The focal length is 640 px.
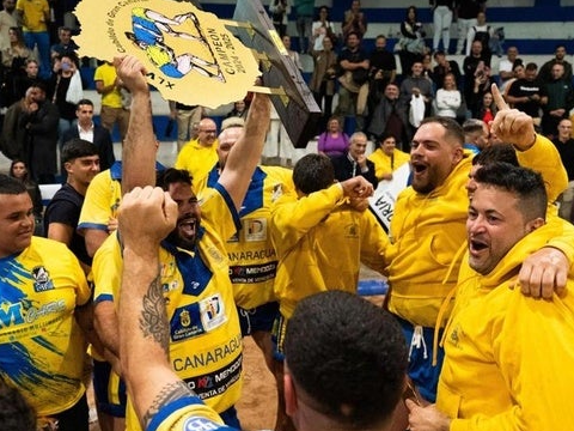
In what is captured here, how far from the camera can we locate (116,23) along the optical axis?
217cm

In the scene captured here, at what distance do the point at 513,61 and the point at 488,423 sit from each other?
1266 cm

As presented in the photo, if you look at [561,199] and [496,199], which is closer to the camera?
[496,199]

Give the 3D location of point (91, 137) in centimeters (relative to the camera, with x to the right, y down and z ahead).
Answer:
(-240, -96, 772)

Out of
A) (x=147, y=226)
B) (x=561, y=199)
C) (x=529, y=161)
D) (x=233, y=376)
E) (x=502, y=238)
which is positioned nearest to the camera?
(x=147, y=226)

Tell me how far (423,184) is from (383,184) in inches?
133

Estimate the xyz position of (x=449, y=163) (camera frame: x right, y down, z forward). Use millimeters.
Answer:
(907, -293, 3755)

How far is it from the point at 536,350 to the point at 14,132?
831 centimetres

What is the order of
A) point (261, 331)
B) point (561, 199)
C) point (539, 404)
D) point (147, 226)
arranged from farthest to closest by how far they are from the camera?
point (561, 199), point (261, 331), point (539, 404), point (147, 226)

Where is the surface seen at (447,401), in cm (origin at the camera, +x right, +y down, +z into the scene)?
(57, 67, 237)

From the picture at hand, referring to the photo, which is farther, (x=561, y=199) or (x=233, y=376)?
(x=561, y=199)

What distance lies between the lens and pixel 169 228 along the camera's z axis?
1.69 meters

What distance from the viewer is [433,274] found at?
3696 mm

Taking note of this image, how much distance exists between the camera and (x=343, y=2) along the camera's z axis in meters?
18.0

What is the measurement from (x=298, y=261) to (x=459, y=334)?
6.68ft

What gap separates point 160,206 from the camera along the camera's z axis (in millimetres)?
1670

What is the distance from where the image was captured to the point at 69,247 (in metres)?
4.22

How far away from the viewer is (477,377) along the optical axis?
2268 mm

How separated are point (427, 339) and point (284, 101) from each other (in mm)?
1940

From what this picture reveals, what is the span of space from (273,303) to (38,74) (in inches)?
302

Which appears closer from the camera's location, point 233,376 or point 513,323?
point 513,323

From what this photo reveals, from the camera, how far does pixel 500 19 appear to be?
17.4 m

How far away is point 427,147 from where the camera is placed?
147 inches
